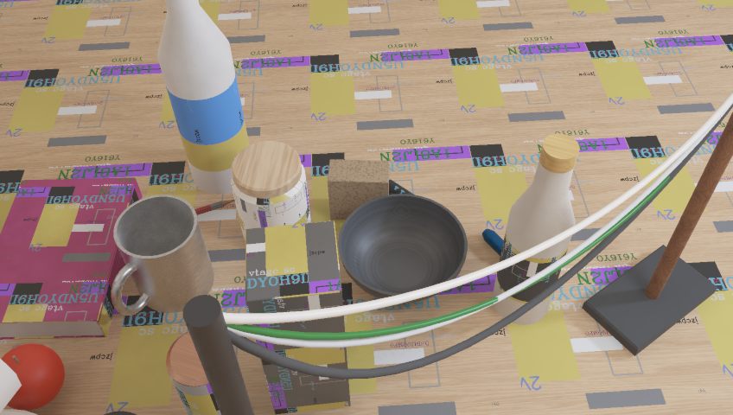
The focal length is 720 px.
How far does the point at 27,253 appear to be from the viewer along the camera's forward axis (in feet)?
2.565

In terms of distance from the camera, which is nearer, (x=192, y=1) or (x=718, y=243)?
(x=192, y=1)

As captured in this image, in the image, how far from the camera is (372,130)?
3.108 ft

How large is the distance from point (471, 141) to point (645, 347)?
337 mm

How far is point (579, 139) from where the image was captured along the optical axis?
0.929 m

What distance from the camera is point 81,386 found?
0.714 m

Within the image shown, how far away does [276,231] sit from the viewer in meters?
0.585

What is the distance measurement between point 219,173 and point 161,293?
17.3 centimetres

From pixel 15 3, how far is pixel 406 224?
77.3 cm

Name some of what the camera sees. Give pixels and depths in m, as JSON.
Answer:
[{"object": "mug", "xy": [168, 270], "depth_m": 0.714}, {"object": "book", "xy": [61, 257], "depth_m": 0.778}]

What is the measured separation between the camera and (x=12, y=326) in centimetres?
73.5

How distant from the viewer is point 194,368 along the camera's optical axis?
57.6 cm

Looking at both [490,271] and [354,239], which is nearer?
[490,271]

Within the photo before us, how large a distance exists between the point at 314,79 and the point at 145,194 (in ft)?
0.955

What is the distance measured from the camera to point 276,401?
671 millimetres

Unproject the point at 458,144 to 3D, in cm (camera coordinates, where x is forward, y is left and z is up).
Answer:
(92.7, -11.8, 8.1)

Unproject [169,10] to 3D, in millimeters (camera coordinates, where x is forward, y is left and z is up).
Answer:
(711, 194, 194)

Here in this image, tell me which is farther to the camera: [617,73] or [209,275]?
[617,73]
